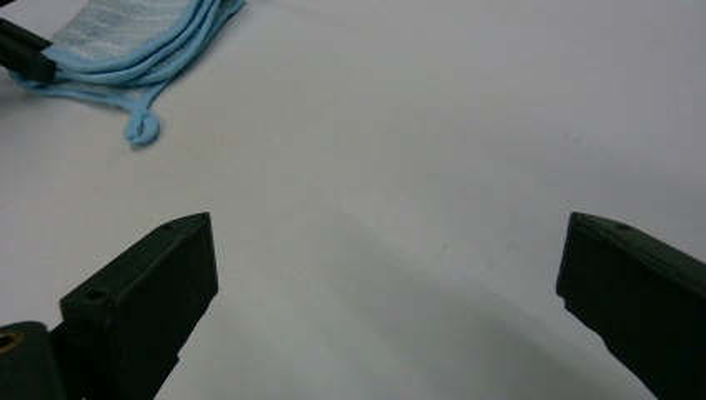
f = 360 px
(1) What is the true 3D distance from the point at (72, 240) to the point at (678, 140) (inches)? Answer in a sentence.
Solution: It's about 11.7in.
(2) distance camera the point at (420, 112)
(in inches) Tell me briefly.
Solution: Looks like 7.8in.
(3) Say which is more distant from the camera: the point at (112, 274) or the point at (678, 140). Answer in a sentence.
Solution: I'd go with the point at (678, 140).
(4) What distance is the point at (72, 240) from the camera at (inches)? Answer in a sentence.
Solution: The camera is 7.6in from the point at (72, 240).
(5) Range to the point at (518, 102) (inches)? Tell me briefly.
Solution: Roughly 7.4in.
